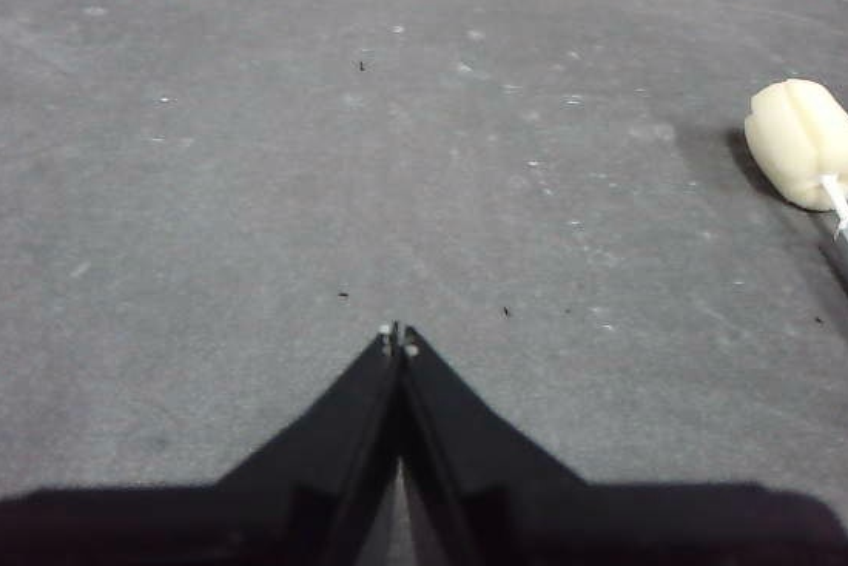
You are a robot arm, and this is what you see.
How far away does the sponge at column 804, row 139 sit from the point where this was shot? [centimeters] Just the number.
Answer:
38.5
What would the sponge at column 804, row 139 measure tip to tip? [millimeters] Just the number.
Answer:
79
